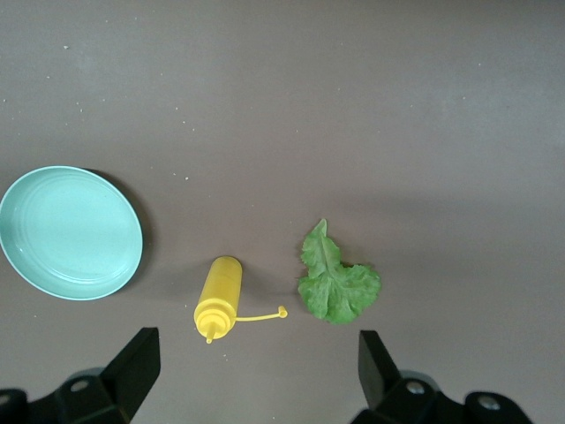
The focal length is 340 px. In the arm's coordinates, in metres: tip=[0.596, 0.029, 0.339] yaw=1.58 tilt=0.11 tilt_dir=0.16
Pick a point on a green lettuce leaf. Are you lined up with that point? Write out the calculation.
Green lettuce leaf: pixel (336, 291)
Spot straight below the gripper: (270, 202)
Gap right in the picture ≈ 0.098 m
Gap up in the picture ≈ -0.139 m
Picture right, in the arm's axes = (cos(yaw), sin(yaw)) = (cos(1.58), sin(1.58)) = (-0.009, 1.000)
Picture up, in the arm's axes = (-sin(yaw), cos(yaw)) = (-1.000, -0.009)
Move = gap right × picture right + gap up × picture up = 0.098 × (-0.009, 1.000) + (-0.139) × (-1.000, -0.009) = (0.138, 0.099) m
New position = tip + move = (0.596, 0.029) + (0.138, 0.099) = (0.734, 0.128) m
Distance to move = √(0.138² + 0.099²) = 0.170 m
Lined up (within 0.02 m)? 0.170 ≥ 0.02, so no
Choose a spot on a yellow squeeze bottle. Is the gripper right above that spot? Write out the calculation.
Yellow squeeze bottle: pixel (216, 317)
Spot straight below the gripper: (270, 202)
Gap right in the picture ≈ -0.060 m
Gap up in the picture ≈ -0.100 m
Picture right, in the arm's axes = (cos(yaw), sin(yaw)) = (cos(1.58), sin(1.58)) = (-0.009, 1.000)
Picture up, in the arm's axes = (-sin(yaw), cos(yaw)) = (-1.000, -0.009)
Move = gap right × picture right + gap up × picture up = -0.060 × (-0.009, 1.000) + (-0.100) × (-1.000, -0.009) = (0.101, -0.059) m
New position = tip + move = (0.596, 0.029) + (0.101, -0.059) = (0.697, -0.030) m
Distance to move = √(0.101² + (-0.059)²) = 0.117 m
Lined up (within 0.02 m)? 0.117 ≥ 0.02, so no
